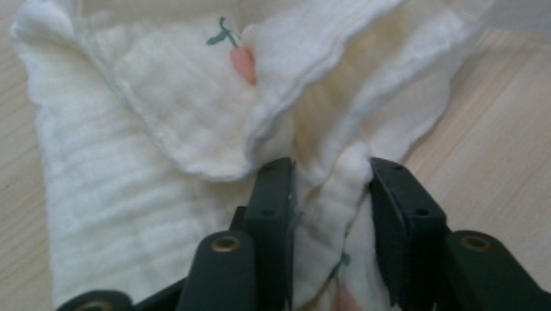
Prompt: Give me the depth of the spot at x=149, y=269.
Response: The depth is 0.090 m.

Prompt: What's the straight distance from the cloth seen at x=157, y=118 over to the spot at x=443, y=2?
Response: Straight line: 0.106 m.

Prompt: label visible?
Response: No.

